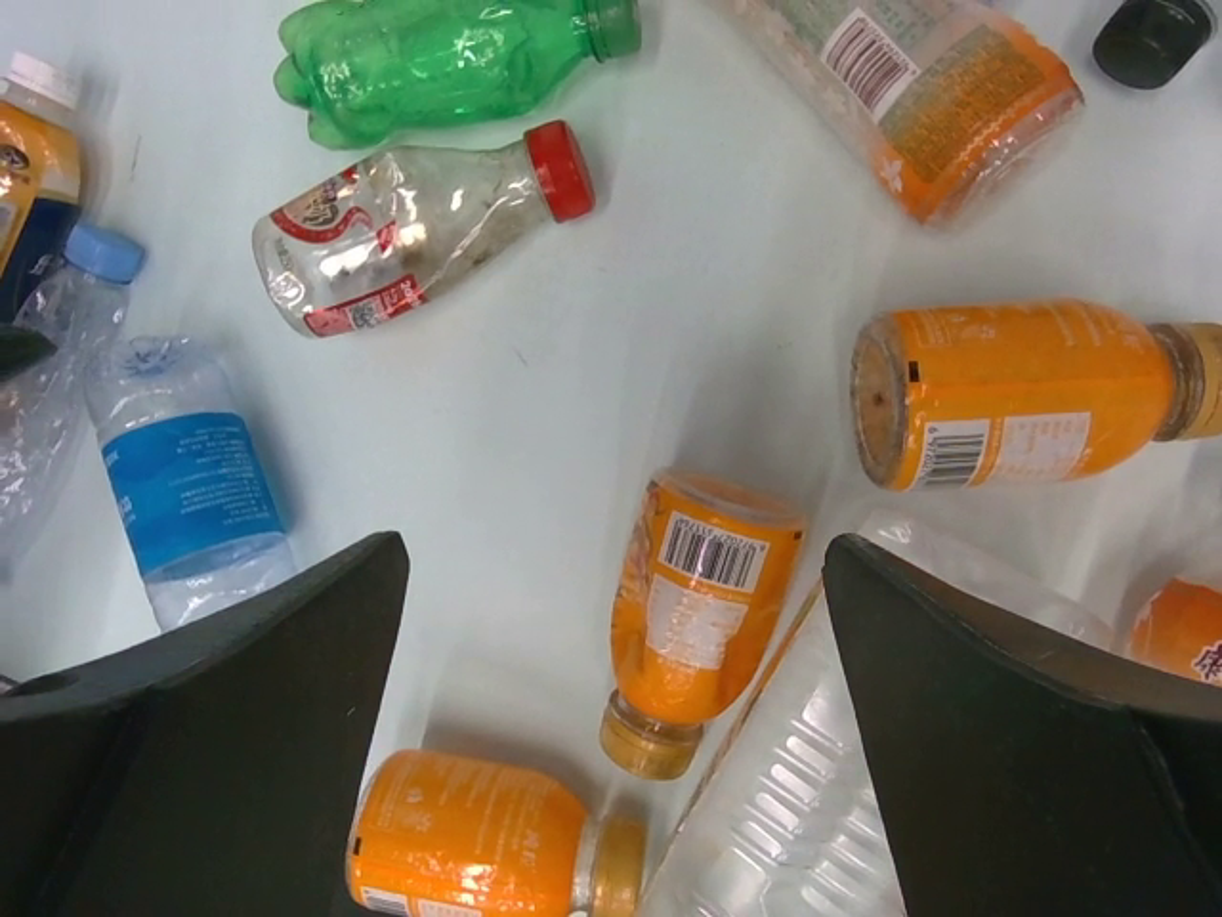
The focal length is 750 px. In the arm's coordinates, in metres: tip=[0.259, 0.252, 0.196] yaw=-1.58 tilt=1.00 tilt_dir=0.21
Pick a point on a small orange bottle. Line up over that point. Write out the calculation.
Small orange bottle: at (697, 602)
Spot straight below the gripper: (724, 535)
Error right in the image: about -0.011 m
Error up in the image: about -0.023 m
Image right, in the arm's axes = (cos(yaw), sin(yaw)) = (cos(-1.58), sin(-1.58)) = (-0.009, -1.000)
Image up, in the arm's axes = (-sin(yaw), cos(yaw)) = (1.000, -0.009)
Move = error right * image right + error up * image up = -0.011 * (-0.009, -1.000) + (-0.023) * (1.000, -0.009) = (-0.023, 0.011) m
Target = tip + move = (0.259, 0.252) + (-0.023, 0.011) = (0.236, 0.263) m
Length of the move = sqrt((-0.023)^2 + 0.011^2) = 0.025 m
Already lined up (within 0.02 m)? 0.025 >= 0.02, so no
